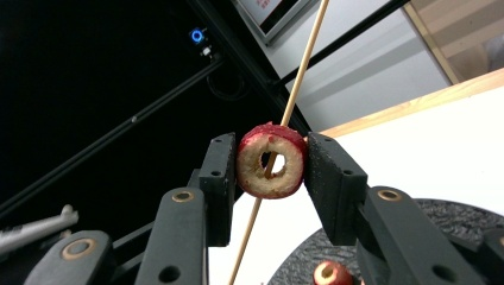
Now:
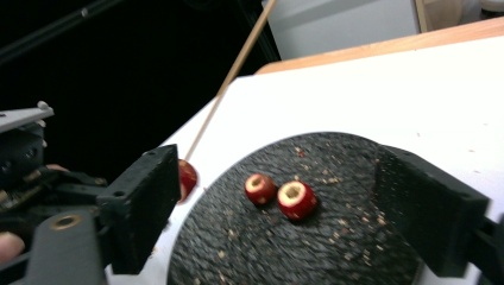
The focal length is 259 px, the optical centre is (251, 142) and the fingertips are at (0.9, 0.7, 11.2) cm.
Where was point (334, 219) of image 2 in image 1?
out of view
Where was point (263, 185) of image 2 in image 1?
[336, 276]
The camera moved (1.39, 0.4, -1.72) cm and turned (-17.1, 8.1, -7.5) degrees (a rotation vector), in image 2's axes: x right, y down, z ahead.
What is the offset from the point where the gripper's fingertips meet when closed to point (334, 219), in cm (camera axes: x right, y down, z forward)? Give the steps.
Same point in image 1: out of view, so can't triangulate
Estimated depth ~ 19.3 cm
Right of the camera = (x - centre x) * depth / focal length = (334 - 251) * 19.3 / 259 = 6.2 cm
Down from the camera = (y - centre y) * depth / focal length = (219 - 142) * 19.3 / 259 = 5.7 cm
From the fingertips = (right, down, depth) - fingertips = (6.2, 5.7, 19.3) - (0.9, 0.7, 11.2) = (5.3, 5.0, 8.1) cm
Between the fingers? no
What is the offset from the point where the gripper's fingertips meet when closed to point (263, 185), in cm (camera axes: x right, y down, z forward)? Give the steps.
Same point in image 1: (336, 276)
Lens distortion: small
Without the rotation = (336, 276) rotated by (17.1, -8.1, 7.5) degrees = (280, 193)
Disparity in x = 280 - 263 = 17 px
Pixels from centre = 280 - 251 = 29 px
Depth = (focal length * move right - pixels from centre * move ahead) / disparity = (259 * 1.39 - 29 * (-1.72)) / 17 = (360.01 - (-49.88)) / 17 = 409.89 / 17 = 24.1 cm
Right of the camera = (x - centre x) * depth / focal length = (263 - 251) * 24.1 / 259 = 1.1 cm
Down from the camera = (y - centre y) * depth / focal length = (185 - 142) * 24.1 / 259 = 4.0 cm
From the fingertips = (right, down, depth) - fingertips = (1.1, 4.0, 24.1) - (0.9, 0.7, 11.2) = (0.2, 3.3, 12.9) cm
Between the fingers? no
